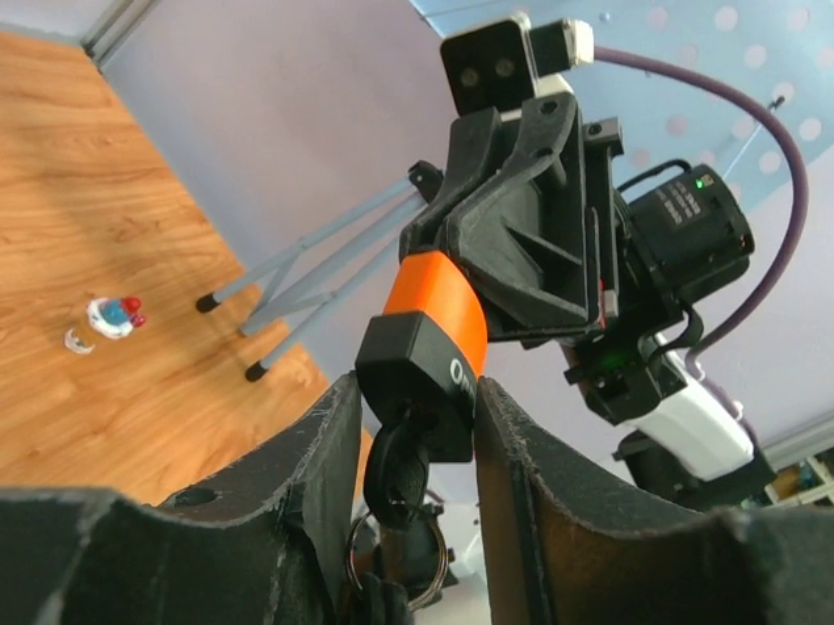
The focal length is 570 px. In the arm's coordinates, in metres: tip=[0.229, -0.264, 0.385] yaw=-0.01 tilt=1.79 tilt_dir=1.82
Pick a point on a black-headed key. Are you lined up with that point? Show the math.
Black-headed key: at (395, 470)
Spot straight below the gripper: (418, 386)
Error right in the picture ≈ 0.000 m
Error up in the picture ≈ -0.024 m
Picture right, in the arm's axes = (cos(yaw), sin(yaw)) = (cos(-0.01), sin(-0.01)) = (1.000, -0.010)
Picture up, in the arm's axes = (-sin(yaw), cos(yaw)) = (0.010, 1.000)
Move = error right × picture right + error up × picture up = 0.000 × (1.000, -0.010) + (-0.024) × (0.010, 1.000) = (0.000, -0.024) m
Goal = tip + move = (0.229, -0.264) + (0.000, -0.024) = (0.229, -0.288) m
Distance to move = √(0.000² + (-0.024)²) = 0.024 m
Lined up (within 0.02 m)? 0.024 ≥ 0.02, so no
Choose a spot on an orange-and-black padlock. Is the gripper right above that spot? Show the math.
Orange-and-black padlock: at (430, 315)
Spot straight below the gripper: (418, 386)
Error right in the picture ≈ -0.014 m (as if seen from straight overhead; perspective puts the point's pixel right of the landing spot)
Error up in the picture ≈ 0.004 m
Picture right, in the arm's axes = (cos(yaw), sin(yaw)) = (cos(-0.01), sin(-0.01)) = (1.000, -0.010)
Picture up, in the arm's axes = (-sin(yaw), cos(yaw)) = (0.010, 1.000)
Move = error right × picture right + error up × picture up = -0.014 × (1.000, -0.010) + 0.004 × (0.010, 1.000) = (-0.014, 0.004) m
Goal = tip + move = (0.229, -0.264) + (-0.014, 0.004) = (0.215, -0.260) m
Distance to move = √((-0.014)² + 0.004²) = 0.015 m
Lined up (within 0.02 m)? 0.015 < 0.02, so yes
